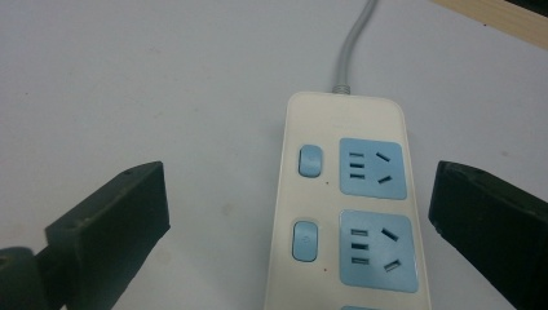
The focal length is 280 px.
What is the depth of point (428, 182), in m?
0.178
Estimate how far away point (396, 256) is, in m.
0.126
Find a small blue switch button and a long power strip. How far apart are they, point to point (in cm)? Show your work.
Small blue switch button: pixel (308, 158), depth ≈ 15.0 cm
Long power strip: pixel (345, 213), depth ≈ 13.6 cm
Gap across the image ≈ 3.2 cm
Depth gap = 15.0 - 13.6 = 1.4 cm
Distance = sqrt(gap across the image^2 + depth gap^2) = sqrt(3.2^2 + 1.4^2) = 3.5 cm
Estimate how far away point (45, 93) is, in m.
0.213
